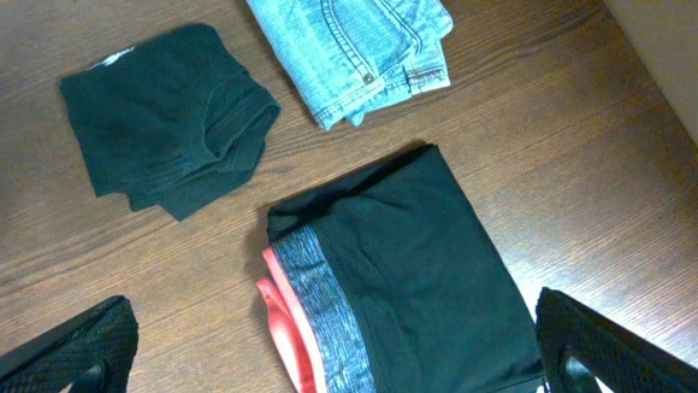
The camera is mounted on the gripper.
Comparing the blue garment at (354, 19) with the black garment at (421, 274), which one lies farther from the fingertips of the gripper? the blue garment
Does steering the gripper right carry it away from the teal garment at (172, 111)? yes
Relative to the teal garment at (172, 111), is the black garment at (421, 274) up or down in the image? down
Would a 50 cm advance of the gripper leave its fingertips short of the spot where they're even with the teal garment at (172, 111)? no
